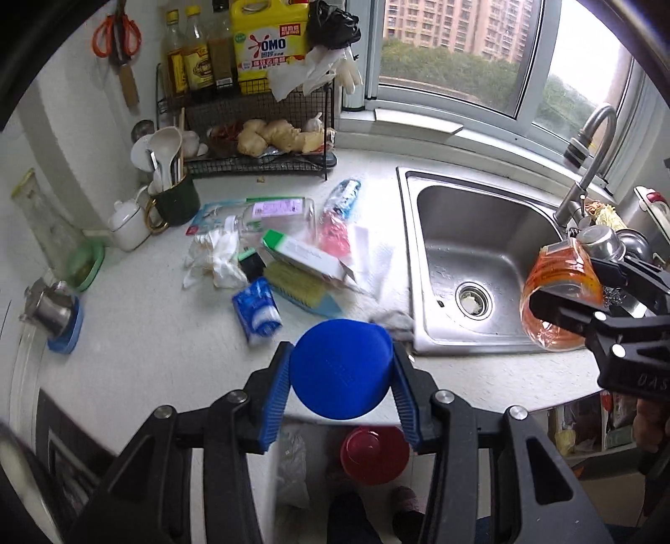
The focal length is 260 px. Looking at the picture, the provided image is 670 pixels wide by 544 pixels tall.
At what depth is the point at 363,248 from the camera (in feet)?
1.108

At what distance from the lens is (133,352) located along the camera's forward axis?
0.253m

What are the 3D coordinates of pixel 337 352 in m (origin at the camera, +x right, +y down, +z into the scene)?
(0.000, 0.026, 0.092)

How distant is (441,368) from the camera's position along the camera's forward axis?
0.862 ft

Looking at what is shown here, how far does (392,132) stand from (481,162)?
0.234m

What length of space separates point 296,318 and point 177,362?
0.535ft

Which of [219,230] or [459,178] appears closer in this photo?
[219,230]

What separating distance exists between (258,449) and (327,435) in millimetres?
923

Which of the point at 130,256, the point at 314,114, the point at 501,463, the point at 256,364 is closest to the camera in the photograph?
the point at 501,463

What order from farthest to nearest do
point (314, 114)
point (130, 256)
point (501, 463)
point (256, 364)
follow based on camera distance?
point (314, 114), point (130, 256), point (256, 364), point (501, 463)

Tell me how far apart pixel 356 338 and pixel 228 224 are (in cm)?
28.5

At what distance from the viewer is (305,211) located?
31.4 centimetres

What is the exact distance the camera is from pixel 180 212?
360 mm

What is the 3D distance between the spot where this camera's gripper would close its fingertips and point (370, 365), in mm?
42

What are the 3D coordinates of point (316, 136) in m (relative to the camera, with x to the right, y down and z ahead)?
(-0.040, -0.261, 0.396)

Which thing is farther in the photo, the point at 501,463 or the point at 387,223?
the point at 387,223

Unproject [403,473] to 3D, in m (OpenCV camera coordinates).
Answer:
(0.244, 0.720, 0.740)

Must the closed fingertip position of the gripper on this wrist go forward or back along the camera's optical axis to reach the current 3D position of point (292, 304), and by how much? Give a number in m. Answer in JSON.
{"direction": "forward", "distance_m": 0.175}

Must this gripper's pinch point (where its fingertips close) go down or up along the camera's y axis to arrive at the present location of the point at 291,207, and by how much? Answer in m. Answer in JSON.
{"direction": "up", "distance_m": 0.132}

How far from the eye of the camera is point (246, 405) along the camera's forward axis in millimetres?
71

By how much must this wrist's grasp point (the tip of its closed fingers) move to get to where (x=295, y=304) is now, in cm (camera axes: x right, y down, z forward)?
(-5.2, -0.9, 17.2)

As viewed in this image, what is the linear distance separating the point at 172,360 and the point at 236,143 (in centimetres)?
39.9

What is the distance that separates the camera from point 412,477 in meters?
0.729

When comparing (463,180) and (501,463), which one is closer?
(501,463)

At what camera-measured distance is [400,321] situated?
0.268 meters

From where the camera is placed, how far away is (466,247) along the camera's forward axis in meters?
0.581

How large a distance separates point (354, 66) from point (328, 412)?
1.543ft
